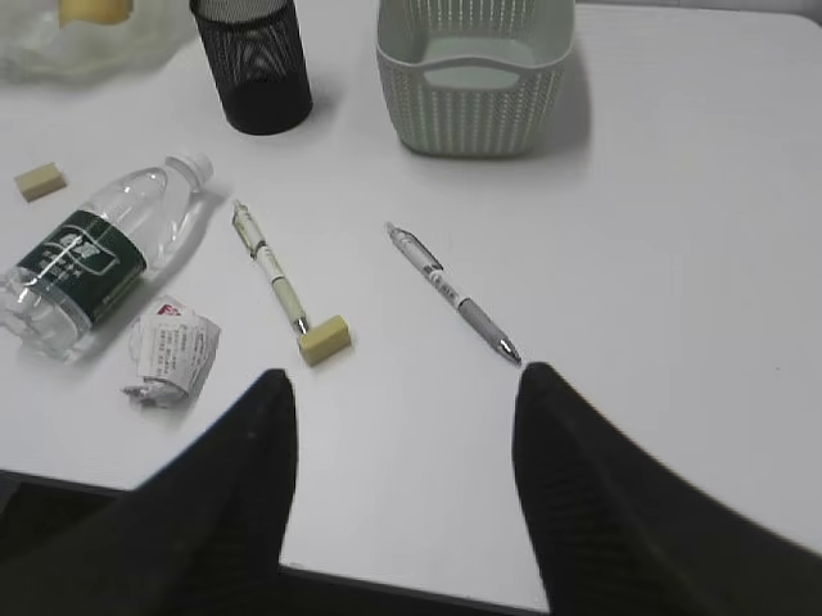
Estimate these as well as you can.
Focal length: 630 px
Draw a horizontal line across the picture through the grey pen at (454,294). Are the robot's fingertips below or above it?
In the picture, the robot's fingertips are below the grey pen at (454,294).
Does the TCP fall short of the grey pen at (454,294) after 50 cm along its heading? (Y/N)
N
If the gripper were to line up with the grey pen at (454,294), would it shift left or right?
It's right for the grey pen at (454,294).
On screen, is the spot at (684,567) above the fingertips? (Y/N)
N.
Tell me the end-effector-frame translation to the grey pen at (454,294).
Move the gripper 3.6 cm to the right, 10.7 cm down and 27.9 cm forward.
